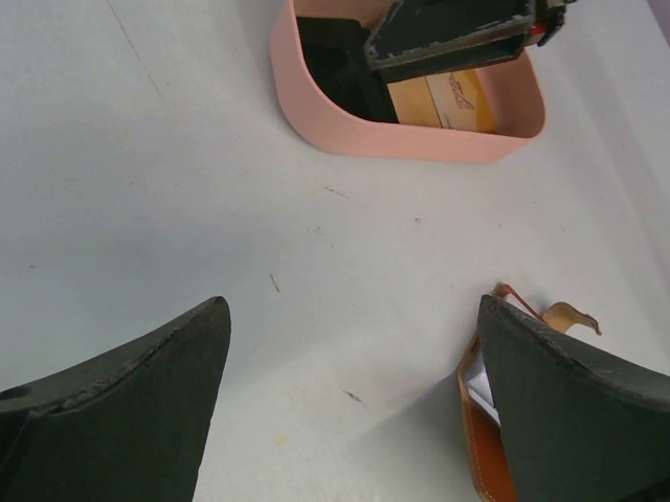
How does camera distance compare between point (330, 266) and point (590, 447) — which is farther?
point (330, 266)

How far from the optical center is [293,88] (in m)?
0.24

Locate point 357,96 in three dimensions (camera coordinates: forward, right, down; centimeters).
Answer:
(27.4, 1.4, -9.4)

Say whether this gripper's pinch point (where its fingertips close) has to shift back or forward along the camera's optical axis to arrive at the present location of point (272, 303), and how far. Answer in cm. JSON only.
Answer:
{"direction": "forward", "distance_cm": 7.7}

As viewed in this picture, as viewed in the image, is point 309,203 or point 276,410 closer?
point 276,410

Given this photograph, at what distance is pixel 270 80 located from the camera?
265mm

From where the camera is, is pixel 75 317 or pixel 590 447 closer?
pixel 590 447

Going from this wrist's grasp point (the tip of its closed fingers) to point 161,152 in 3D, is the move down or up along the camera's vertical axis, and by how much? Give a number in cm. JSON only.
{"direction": "up", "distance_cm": 6.7}

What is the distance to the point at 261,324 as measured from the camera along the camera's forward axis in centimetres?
22.0

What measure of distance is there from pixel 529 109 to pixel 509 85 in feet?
0.08

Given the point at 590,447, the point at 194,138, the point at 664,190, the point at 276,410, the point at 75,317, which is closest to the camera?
the point at 590,447

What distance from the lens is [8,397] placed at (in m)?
0.07

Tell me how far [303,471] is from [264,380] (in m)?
0.05

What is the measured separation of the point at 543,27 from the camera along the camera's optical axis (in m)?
0.22

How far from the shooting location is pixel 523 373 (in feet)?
0.35

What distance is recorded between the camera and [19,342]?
17.7 centimetres

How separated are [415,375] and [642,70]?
19.33 inches

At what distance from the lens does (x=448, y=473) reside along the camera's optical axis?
0.793 feet

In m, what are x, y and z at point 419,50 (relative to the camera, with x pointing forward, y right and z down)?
(0.221, 0.042, -0.100)

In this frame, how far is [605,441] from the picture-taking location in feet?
0.23

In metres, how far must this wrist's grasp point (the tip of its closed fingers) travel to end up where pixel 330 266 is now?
0.10

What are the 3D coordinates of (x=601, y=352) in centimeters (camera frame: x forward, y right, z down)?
(9.4, 5.8, 2.2)

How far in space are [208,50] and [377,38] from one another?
95 millimetres

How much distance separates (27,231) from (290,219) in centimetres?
11.6

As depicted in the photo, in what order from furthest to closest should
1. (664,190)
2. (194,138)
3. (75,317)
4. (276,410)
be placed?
(664,190) > (194,138) > (276,410) > (75,317)

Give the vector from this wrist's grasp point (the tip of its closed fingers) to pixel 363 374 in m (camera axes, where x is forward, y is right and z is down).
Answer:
(0.087, 0.009, 0.047)

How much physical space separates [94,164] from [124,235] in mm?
36
